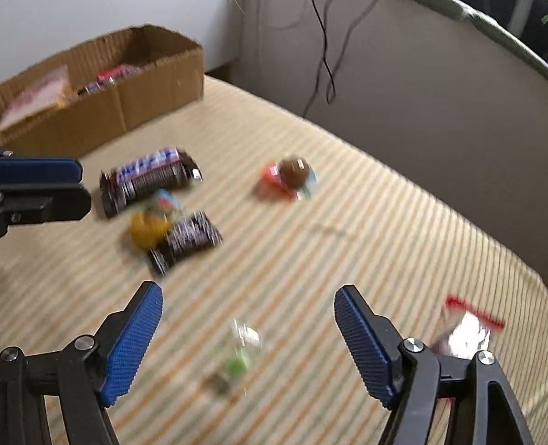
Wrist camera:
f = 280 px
Camera-to-cardboard box at (154, 82) range, in inches? Return JSON. Answer: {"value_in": 8.6}
Which is at a greater distance from the camera, the red wrapper at (290, 177) or the red strip at (476, 312)? Return JSON. Answer: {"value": "red wrapper"}
In this photo, does the yellow egg-shaped sweet at (147, 227) lie less than 15 in from the point the shot was taken from? Return JSON. Answer: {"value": true}
Tell me which of the spot at (205, 103) and the spot at (324, 434) sits nearer to the lens. Return JSON. Answer: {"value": "spot at (324, 434)"}
Range to the small dark wrapper at (190, 239), in inches? Return JSON. Answer: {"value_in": 7.1}
Which is nearer to us in this shot, the spot at (462, 176) or the spot at (40, 87)? Return JSON. Answer: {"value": "spot at (40, 87)"}
